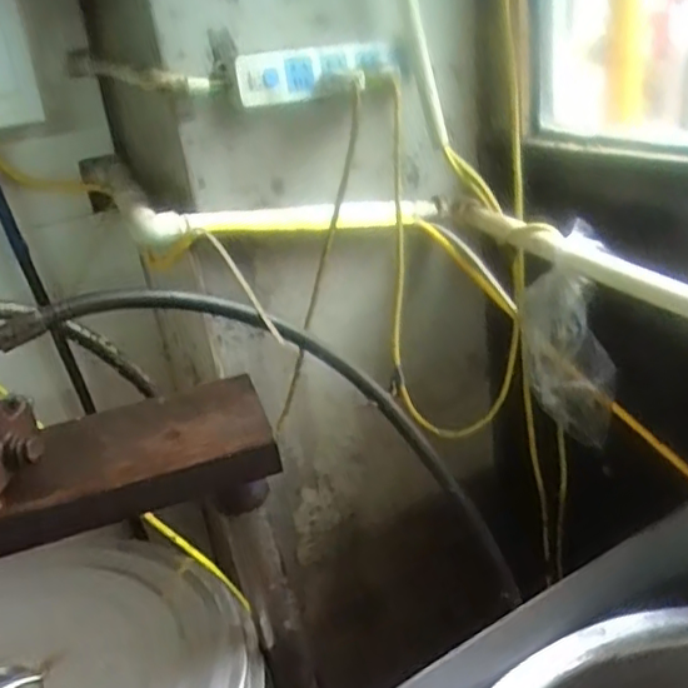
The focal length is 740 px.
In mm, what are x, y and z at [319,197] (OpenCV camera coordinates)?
(-28, -169, 845)

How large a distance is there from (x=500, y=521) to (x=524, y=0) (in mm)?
757

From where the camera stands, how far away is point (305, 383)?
0.897 m

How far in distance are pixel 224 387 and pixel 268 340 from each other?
15.1 centimetres

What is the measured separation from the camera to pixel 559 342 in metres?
0.781

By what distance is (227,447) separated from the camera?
1.992ft

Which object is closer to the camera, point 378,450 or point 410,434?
point 410,434

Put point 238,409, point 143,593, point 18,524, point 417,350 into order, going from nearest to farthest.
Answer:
point 18,524, point 238,409, point 143,593, point 417,350

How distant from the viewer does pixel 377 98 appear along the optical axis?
77.2cm

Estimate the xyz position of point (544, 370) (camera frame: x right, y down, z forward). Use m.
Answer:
(0.213, 0.029, 0.782)

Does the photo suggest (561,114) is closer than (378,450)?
Yes

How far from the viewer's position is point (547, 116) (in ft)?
2.946

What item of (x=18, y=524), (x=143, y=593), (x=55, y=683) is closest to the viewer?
(x=18, y=524)

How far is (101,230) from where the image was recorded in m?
0.931

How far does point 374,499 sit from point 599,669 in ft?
1.419

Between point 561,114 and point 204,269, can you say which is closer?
point 204,269

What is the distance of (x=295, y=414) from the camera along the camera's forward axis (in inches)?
35.59

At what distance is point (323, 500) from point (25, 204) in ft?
1.717

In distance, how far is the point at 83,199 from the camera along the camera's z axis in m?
0.869

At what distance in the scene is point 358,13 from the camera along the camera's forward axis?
95.6 cm

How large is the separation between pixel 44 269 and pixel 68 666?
52.2cm

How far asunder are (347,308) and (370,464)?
26.1 cm

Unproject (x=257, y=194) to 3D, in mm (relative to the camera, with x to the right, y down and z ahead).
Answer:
(-95, -164, 806)
